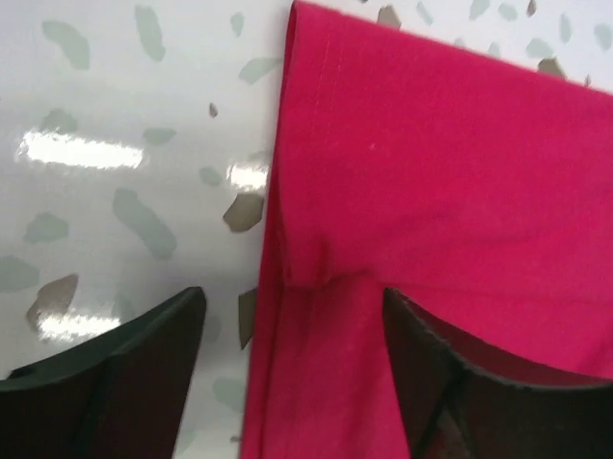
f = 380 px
The scene depth at the spot at pixel x=306, y=441 is 17.4 centimeters.
The scene depth at the spot at pixel x=157, y=329 is 10.2 centimeters.
The depth of the spot at pixel x=78, y=43 is 13.3 centimeters.
